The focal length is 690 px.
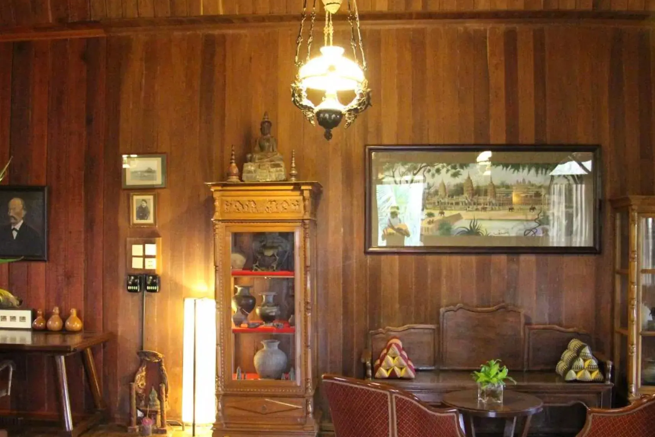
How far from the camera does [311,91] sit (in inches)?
229

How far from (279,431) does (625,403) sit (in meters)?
2.66

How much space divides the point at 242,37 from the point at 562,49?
263 cm

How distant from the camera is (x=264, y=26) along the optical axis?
5715 mm

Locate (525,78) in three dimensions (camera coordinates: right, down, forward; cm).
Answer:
(161, -114, 567)

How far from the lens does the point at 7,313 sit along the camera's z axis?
18.8 feet

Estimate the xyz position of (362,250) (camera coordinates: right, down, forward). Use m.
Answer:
(0.28, 0.26, 5.63)

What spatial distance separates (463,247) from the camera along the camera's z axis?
5599 mm

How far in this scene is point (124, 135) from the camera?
19.0 feet

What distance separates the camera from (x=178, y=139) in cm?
575

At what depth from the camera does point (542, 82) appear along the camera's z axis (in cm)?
568

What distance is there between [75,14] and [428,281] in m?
3.66

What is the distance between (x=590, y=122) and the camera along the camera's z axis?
18.6 ft

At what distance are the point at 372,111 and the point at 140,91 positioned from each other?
1.97 meters

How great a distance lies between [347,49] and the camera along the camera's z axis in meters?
5.70

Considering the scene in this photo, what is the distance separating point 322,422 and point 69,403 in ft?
6.49

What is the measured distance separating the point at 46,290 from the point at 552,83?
4.57 meters

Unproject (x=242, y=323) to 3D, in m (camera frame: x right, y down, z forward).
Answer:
(-0.65, 0.81, 5.23)
